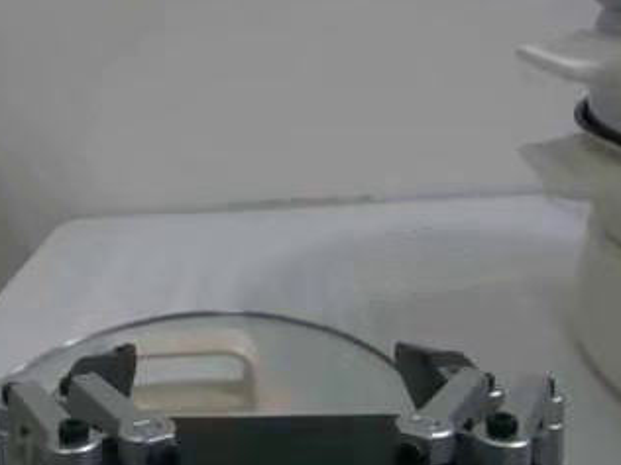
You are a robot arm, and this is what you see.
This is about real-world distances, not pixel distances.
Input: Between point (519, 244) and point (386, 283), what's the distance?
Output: They're about 5.6 in apart.
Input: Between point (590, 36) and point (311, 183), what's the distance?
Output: They're about 15.3 in apart.
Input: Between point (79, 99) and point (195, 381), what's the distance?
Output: They're about 17.1 in apart.
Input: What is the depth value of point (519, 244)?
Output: Somewhere near 23.5 in.
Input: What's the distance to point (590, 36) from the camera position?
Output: I'd say 13.6 in.
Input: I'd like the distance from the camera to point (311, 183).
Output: The camera is 27.7 in from point (311, 183).
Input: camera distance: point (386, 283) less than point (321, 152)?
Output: Yep.
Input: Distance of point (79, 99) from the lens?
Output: It's roughly 25.8 in from the lens.
